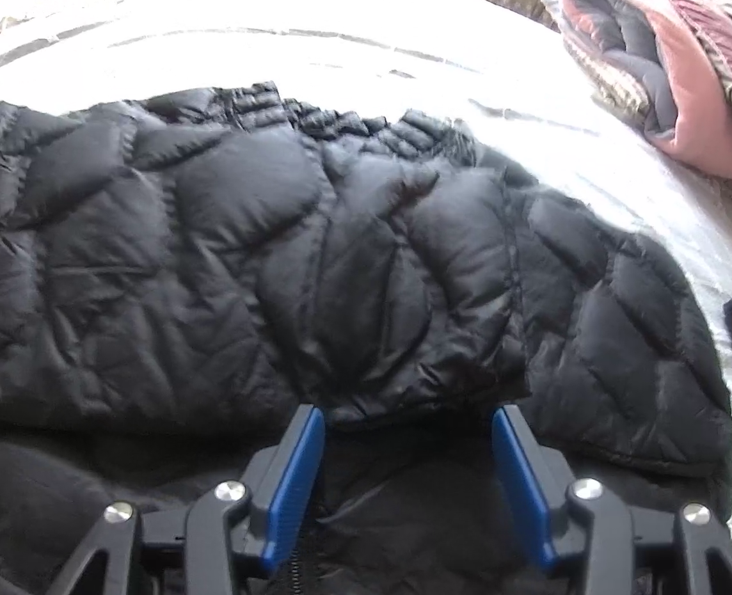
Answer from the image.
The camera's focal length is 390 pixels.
Query: How far is the spot at pixel (x=199, y=204) from me, looking through this camera?
Result: Estimated at 14.4 centimeters.
Query: how much further back is the spot at pixel (x=302, y=14) compared to the spot at pixel (x=665, y=388)
Result: The gap is 25.2 centimeters.
Query: Check whether the distance from the camera to the black quilted puffer jacket at (x=167, y=267) exceeds 5 centimeters. Answer yes or no.
Result: yes
Query: Is the distance from the camera to the spot at pixel (x=649, y=233) greater than the distance to the spot at pixel (x=398, y=381)? Answer yes or no.
Result: yes
Query: Which is at less depth: the spot at pixel (x=251, y=539) or the spot at pixel (x=722, y=259)?
Result: Should be the spot at pixel (x=251, y=539).
Query: Length of the straight line joining the black quilted puffer jacket at (x=167, y=267) and the spot at pixel (x=251, y=539)?
Result: It comes to 10.3 centimeters.
